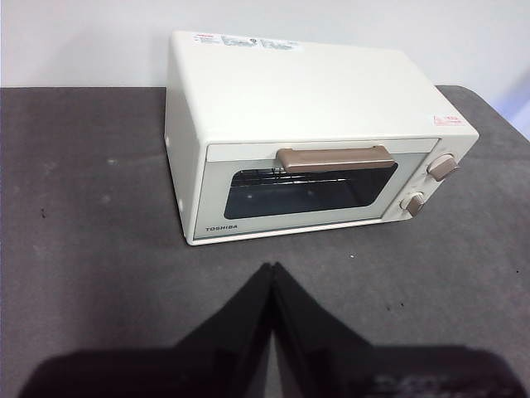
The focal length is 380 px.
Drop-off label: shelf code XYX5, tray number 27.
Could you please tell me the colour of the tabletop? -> Dark grey
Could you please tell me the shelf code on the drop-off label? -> The shelf code is XYX5.
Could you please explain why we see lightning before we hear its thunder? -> Light travels much faster than sound, so the flash reaches us first.
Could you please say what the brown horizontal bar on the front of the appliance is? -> The door handle
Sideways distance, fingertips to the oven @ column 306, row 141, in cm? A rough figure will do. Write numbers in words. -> Right by four centimetres.
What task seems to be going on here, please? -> Possibly approaching or operating the toaster oven
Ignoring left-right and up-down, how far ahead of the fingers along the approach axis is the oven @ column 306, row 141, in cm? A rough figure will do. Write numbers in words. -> Twenty-eight centimetres.
